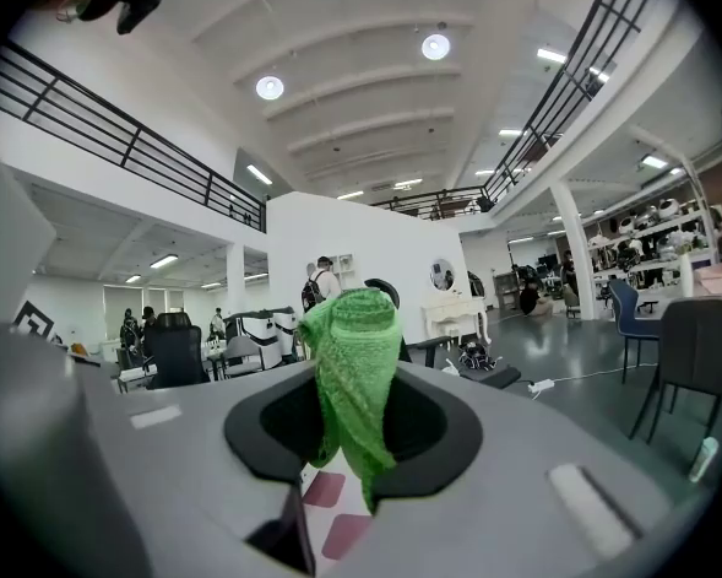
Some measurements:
**Question:** Is the point at (242, 281) located more distant from the camera compared to the point at (310, 124)? Return a boolean.
**Answer:** False

**Question:** Please verify whether the lens is less than 680 centimetres from the point at (324, 253). Return a boolean.
**Answer:** True

**Question:** Give the depth of the point at (500, 225) relative to the camera. Spell it out.
**Answer:** Four hundred thirteen centimetres.

